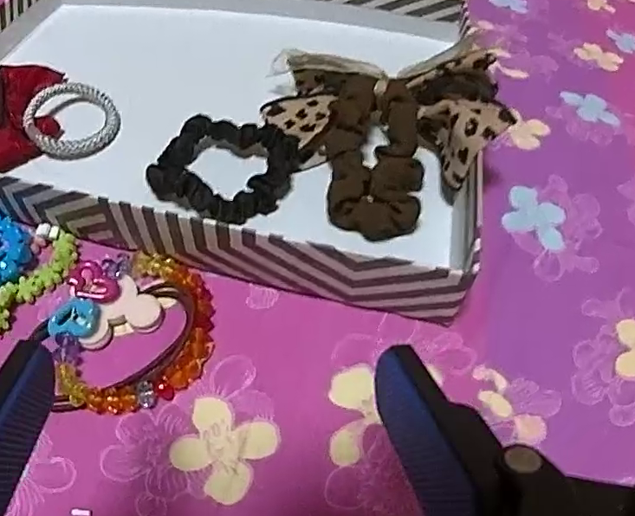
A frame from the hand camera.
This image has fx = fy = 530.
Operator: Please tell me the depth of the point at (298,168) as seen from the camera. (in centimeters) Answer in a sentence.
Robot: The depth of the point at (298,168) is 25.9 centimeters.
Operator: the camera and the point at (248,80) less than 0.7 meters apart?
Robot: yes
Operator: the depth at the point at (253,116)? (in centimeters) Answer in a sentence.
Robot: The z-distance from the camera to the point at (253,116) is 28.5 centimeters.
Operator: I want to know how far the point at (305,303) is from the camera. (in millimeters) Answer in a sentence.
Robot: The point at (305,303) is at a depth of 218 millimeters.
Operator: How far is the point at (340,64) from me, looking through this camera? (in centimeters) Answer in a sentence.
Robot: The camera sees the point at (340,64) at a depth of 27.1 centimeters.
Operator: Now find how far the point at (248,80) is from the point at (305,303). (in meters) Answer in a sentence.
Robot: The real-world distance between the point at (305,303) and the point at (248,80) is approximately 0.156 meters.
